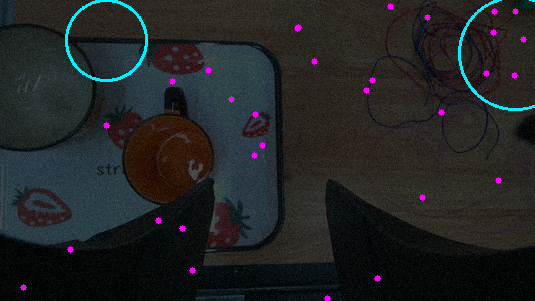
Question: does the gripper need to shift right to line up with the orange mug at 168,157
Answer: no

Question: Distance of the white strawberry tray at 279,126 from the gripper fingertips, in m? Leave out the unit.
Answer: 0.212

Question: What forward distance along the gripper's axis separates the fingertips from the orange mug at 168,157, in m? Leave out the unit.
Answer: 0.130

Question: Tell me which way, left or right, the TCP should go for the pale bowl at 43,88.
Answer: left

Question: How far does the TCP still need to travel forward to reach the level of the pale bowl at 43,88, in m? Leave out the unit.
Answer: 0.175

